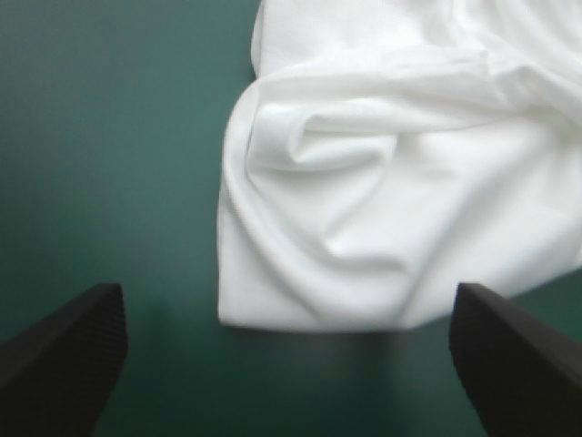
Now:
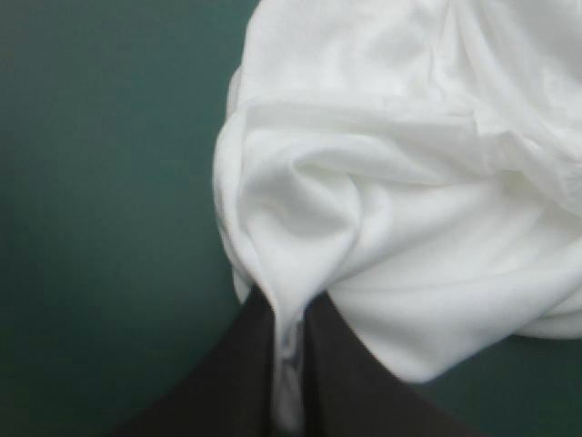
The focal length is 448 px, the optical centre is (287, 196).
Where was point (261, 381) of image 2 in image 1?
on the gripper
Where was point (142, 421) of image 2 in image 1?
on the gripper
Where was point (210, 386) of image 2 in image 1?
on the gripper
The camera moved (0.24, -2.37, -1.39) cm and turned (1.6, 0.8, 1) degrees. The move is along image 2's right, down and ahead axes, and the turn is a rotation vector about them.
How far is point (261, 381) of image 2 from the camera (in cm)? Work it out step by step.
In image 1: it moves with the camera, so can't triangulate
Depth by eye ≈ 7.4 cm
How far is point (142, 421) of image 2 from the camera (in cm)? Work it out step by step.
In image 1: it moves with the camera, so can't triangulate
Depth by eye ≈ 6.1 cm
